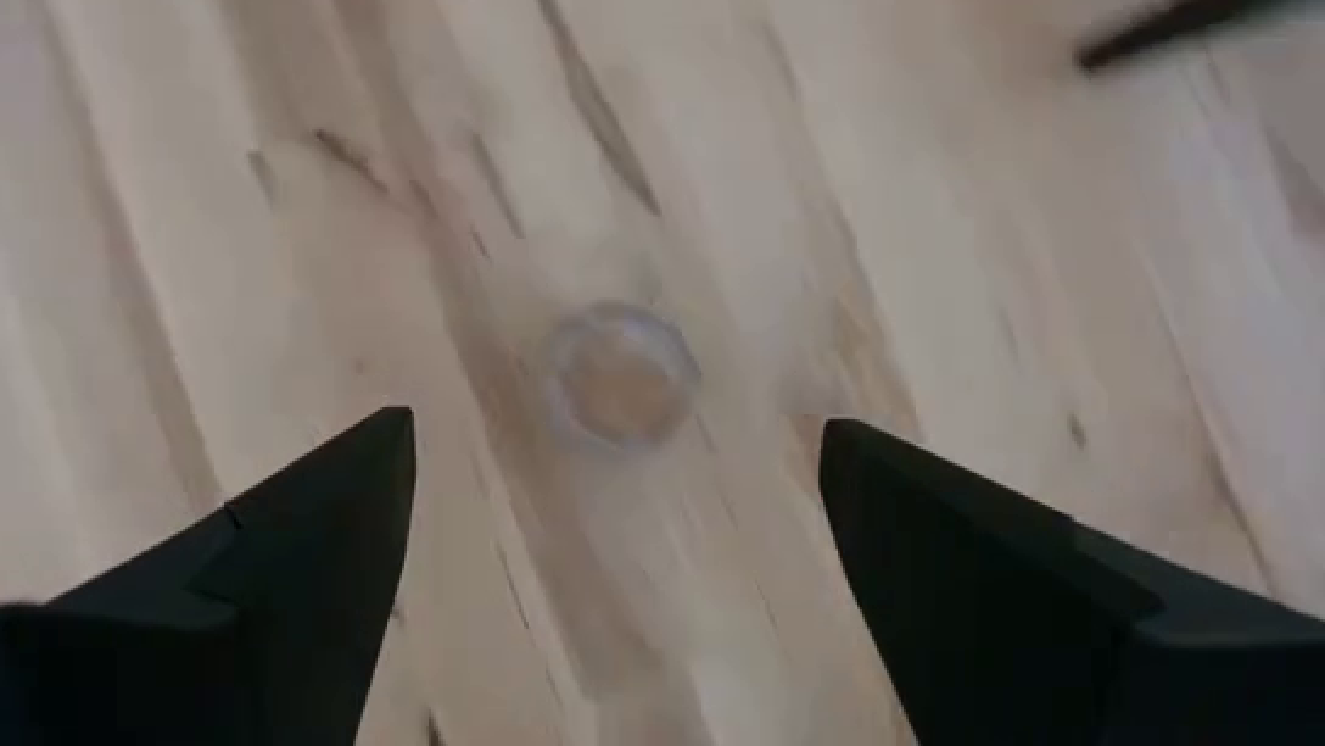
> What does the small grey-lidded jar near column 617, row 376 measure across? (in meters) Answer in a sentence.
The physical width of the small grey-lidded jar near column 617, row 376 comes out to 0.050 meters.
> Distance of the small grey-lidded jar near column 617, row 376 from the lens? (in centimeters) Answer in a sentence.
The small grey-lidded jar near column 617, row 376 is at a depth of 25.9 centimeters.
